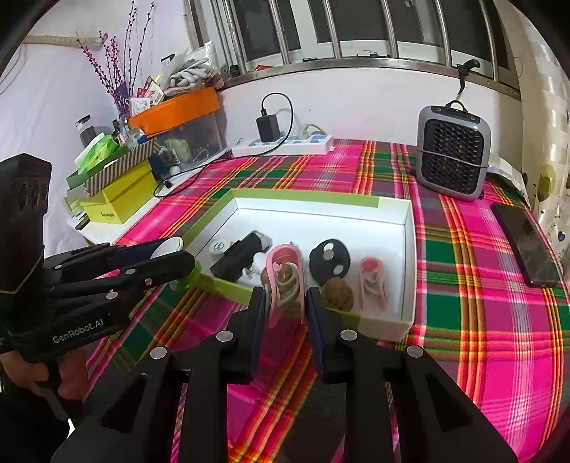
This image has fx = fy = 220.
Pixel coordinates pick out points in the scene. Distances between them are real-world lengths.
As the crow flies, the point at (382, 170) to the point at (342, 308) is 30.1 cm.
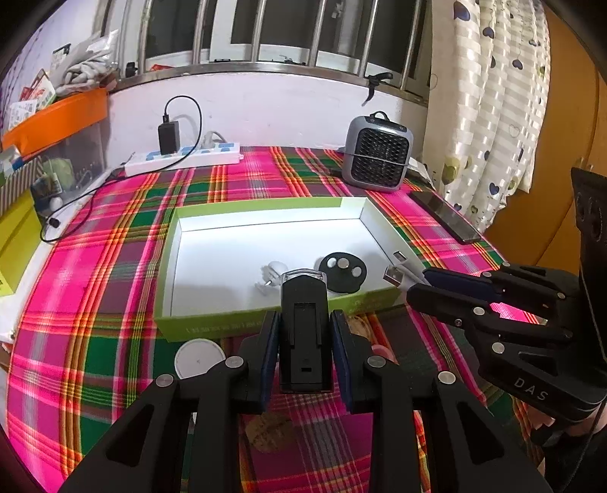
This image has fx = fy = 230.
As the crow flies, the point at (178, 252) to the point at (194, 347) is 13.4 cm.
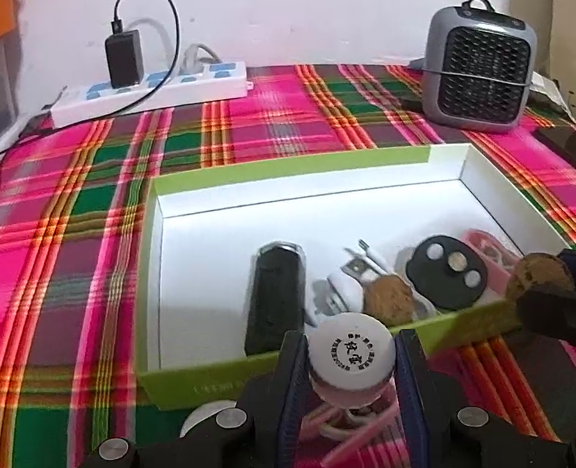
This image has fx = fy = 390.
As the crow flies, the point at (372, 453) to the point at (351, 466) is 1.1 cm.
